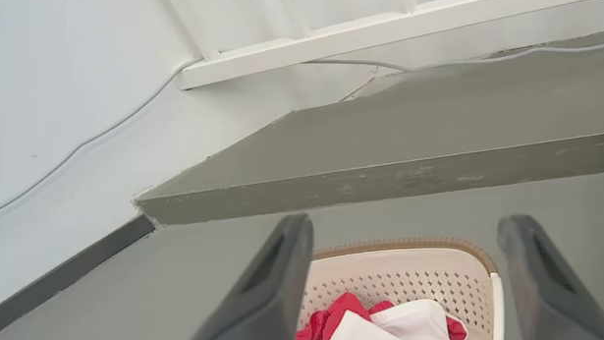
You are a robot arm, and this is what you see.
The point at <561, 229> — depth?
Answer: ~61.6 cm.
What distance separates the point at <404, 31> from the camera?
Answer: ~77.3 cm.
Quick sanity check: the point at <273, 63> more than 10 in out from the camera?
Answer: Yep.
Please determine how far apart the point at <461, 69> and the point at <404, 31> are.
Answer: ~23.7 cm.
